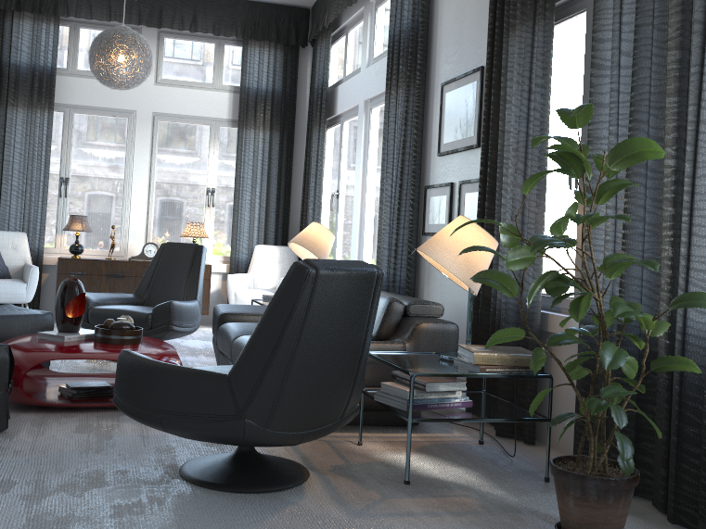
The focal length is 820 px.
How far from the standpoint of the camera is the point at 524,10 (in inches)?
156

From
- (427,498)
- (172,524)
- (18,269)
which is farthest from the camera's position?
(18,269)

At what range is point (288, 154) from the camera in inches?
330

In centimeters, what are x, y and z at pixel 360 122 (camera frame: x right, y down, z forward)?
(6, -120, 690)

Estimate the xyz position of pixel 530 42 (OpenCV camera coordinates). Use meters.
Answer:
(0.85, -1.07, 3.91)

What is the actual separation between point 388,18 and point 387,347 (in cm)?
359

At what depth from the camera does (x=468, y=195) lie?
476cm

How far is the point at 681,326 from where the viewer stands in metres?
2.79

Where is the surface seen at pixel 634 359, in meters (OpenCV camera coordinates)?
(0.88, 0.30, 2.64)

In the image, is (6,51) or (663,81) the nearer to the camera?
(663,81)

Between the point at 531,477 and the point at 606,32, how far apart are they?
181cm

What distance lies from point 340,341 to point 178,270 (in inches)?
135

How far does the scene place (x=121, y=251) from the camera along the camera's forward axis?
8017 mm

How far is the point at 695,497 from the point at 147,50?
5215 millimetres

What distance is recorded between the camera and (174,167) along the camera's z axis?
8163 mm

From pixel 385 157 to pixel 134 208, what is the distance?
324 cm

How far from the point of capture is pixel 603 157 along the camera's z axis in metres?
2.58

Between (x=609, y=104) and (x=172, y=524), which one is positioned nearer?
(x=172, y=524)

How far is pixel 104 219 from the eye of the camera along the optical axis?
7990 mm

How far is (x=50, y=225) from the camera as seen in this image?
25.7 feet

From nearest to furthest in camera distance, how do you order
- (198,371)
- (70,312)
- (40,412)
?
(198,371) → (40,412) → (70,312)

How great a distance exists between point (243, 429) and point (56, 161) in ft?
19.5

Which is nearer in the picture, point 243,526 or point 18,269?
point 243,526
